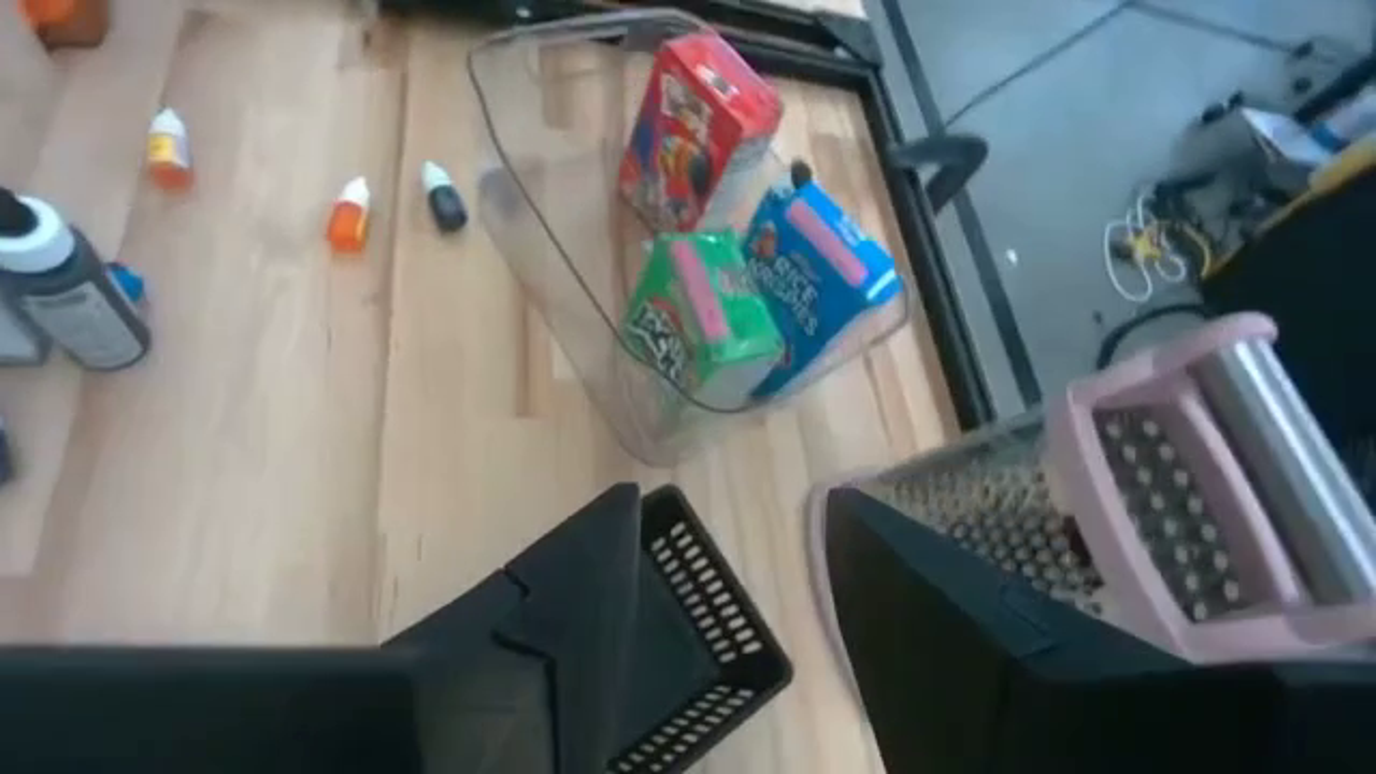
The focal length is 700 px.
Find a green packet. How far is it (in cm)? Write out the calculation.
Location: (699, 330)
Edges: (648, 263), (773, 365)
Apparent span = sqrt((773 - 648)^2 + (365 - 263)^2) = 161 px
Actual span ≈ 7.8 cm
Depth = focal length * actual span / apparent span = 700 * 7.8 / 161 = 33.9 cm
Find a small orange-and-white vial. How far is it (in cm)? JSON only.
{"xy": [347, 233], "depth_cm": 40.3}
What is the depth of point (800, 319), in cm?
37.9
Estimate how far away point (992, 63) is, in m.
2.386
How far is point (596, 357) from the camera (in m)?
0.435
